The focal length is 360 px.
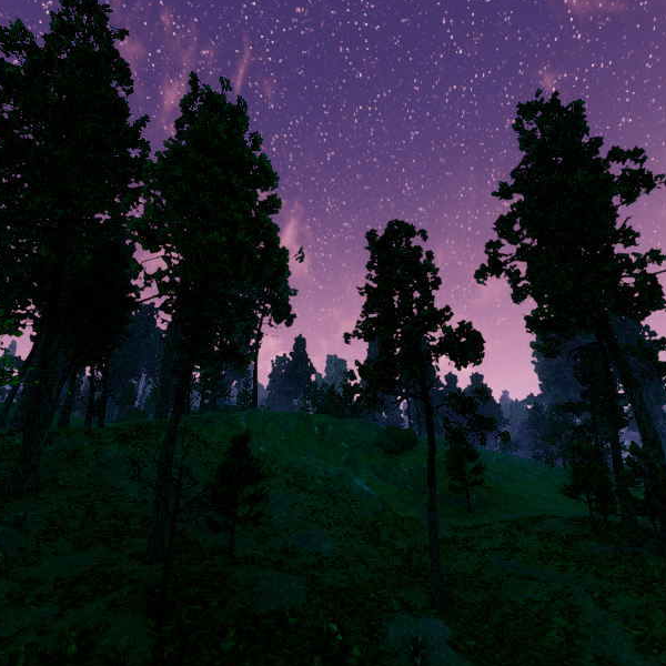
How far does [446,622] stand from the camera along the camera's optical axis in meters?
16.6

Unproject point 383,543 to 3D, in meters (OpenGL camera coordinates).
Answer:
(3.80, -16.11, -27.65)

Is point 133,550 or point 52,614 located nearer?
point 52,614

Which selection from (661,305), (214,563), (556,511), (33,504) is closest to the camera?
(214,563)

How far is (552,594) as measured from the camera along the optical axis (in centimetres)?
1928

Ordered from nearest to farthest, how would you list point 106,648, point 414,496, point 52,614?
point 106,648 < point 52,614 < point 414,496

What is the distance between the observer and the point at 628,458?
913 inches

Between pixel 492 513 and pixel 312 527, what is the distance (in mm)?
21819

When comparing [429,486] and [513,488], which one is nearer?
[429,486]

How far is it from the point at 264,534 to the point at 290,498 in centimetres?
476

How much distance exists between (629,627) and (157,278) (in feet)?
84.8

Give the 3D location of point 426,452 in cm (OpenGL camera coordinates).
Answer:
(1292, -1661, -5015)

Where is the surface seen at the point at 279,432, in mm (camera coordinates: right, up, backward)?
(-7098, -12918, -46236)

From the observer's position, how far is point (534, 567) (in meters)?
22.1

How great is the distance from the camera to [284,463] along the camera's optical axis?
3724 centimetres

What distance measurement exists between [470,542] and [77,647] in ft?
91.2

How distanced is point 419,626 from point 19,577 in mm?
13816

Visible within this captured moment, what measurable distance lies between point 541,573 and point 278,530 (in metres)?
16.5

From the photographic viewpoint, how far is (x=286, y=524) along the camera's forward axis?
25.7 m

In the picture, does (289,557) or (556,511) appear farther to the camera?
(556,511)

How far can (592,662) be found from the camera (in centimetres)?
1503

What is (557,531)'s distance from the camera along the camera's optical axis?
86.3ft

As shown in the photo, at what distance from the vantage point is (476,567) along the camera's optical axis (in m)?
23.9
